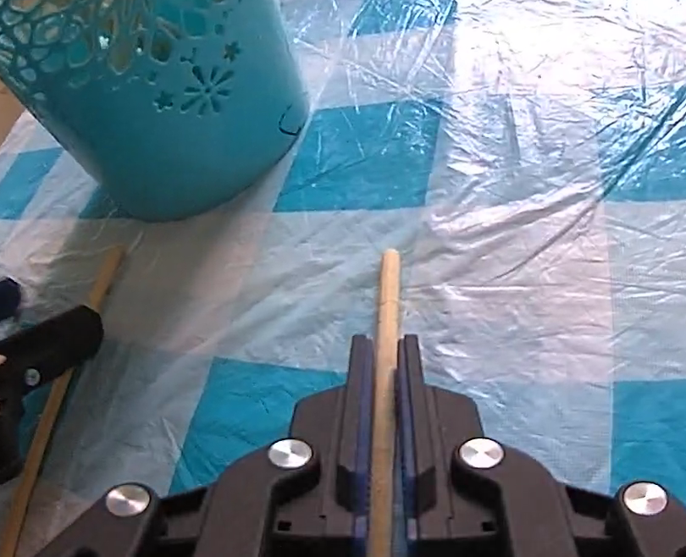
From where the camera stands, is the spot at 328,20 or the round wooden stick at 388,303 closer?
the round wooden stick at 388,303
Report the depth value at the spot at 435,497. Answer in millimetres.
77mm
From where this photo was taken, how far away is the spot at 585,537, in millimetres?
66mm
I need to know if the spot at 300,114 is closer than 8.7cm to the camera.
no
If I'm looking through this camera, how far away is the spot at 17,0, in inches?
4.4in
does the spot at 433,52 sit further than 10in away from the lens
no
